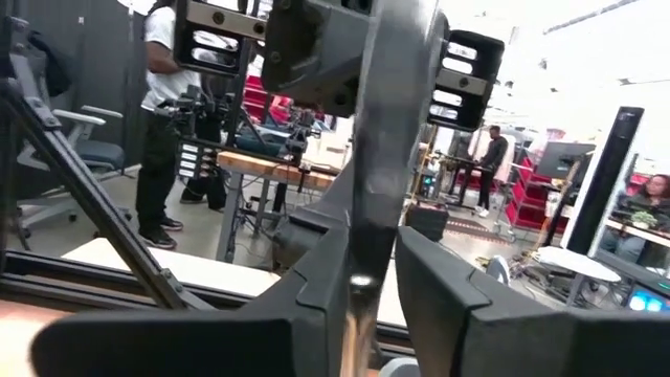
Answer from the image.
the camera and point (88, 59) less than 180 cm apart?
nope
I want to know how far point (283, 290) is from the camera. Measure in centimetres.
6.6 cm
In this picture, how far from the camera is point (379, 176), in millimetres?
89 mm
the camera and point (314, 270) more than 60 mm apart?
yep
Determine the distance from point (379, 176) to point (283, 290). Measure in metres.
0.039 m
